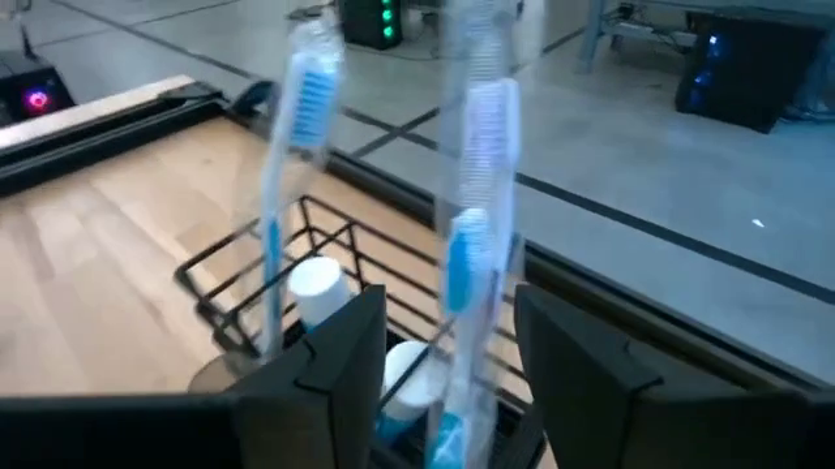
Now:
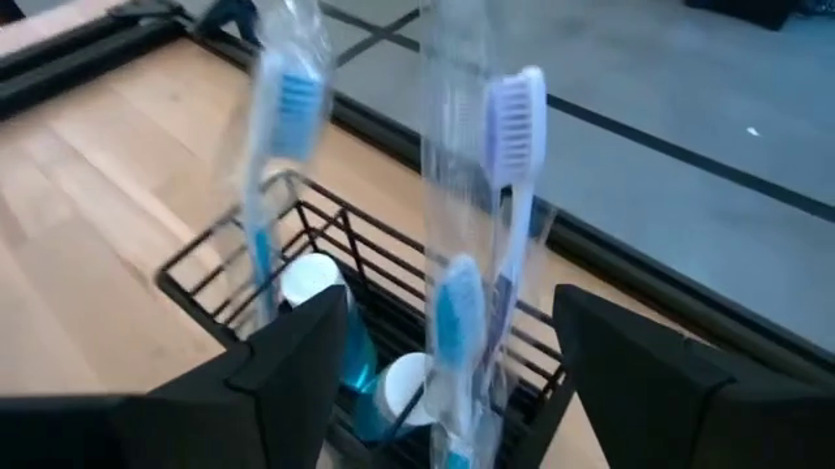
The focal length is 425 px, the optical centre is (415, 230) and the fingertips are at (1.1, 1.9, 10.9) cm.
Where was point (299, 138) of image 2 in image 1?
[315, 127]
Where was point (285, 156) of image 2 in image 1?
[300, 153]
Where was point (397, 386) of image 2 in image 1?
[393, 368]
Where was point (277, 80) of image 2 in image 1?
[299, 75]
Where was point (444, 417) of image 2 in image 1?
[445, 390]
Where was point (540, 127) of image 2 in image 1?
[515, 126]
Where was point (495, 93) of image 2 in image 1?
[475, 95]
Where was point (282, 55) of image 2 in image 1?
[304, 53]
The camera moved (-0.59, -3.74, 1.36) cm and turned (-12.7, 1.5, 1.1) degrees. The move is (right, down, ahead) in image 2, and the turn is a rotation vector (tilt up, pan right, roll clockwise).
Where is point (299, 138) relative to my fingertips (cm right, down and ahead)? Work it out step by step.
Same point in image 1: (315, 127)
Lens distortion: small
Corrected for the turn = (315, 127) rotated by (12.7, -1.5, -1.1) degrees = (291, 21)
Parallax in y = 21 − 138 = -117 px
Pixels from centre = 21 − 230 = -209 px
Depth = (focal length × move down − pixels from centre × move ahead) ÷ parallax = (425 × (-3.74) − (-209) × 1.36) ÷ (-117) = (-1589.5 − (-284.24)) ÷ (-117) = -1305.26 ÷ (-117) = 11.2 cm
Right of the camera = (x − centre x) × depth ÷ focal length = (299 − 415) × 11.2 ÷ 425 = -3.1 cm
Down from the camera = (y − centre y) × depth ÷ focal length = (138 − 230) × 11.2 ÷ 425 = -2.4 cm
Offset = (right, down, depth) − fingertips = (-3.1, -2.4, 11.2) − (1.1, 1.9, 10.9) = (-4.2, -4.3, 0.3) cm
Between the fingers? no
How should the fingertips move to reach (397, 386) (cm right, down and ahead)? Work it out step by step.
Same point in image 1: (393, 368)
Lens distortion: small
Corrected for the turn = (393, 368) rotated by (12.7, -1.5, -1.1) degrees = (385, 270)
Parallax in y = 270 − 386 = -116 px
Pixels from centre = 270 − 230 = 40 px
Depth = (focal length × move down − pixels from centre × move ahead) ÷ parallax = (425 × (-3.74) − 40 × 1.36) ÷ (-116) = (-1589.5 − 54.4) ÷ (-116) = -1643.9 ÷ (-116) = 14.2 cm
Right of the camera = (x − centre x) × depth ÷ focal length = (397 − 415) × 14.2 ÷ 425 = -0.6 cm
Down from the camera = (y − centre y) × depth ÷ focal length = (386 − 230) × 14.2 ÷ 425 = 5.2 cm
Offset = (right, down, depth) − fingertips = (-0.6, 5.2, 14.2) − (1.1, 1.9, 10.9) = (-1.7, 3.3, 3.3) cm
Between the fingers? no
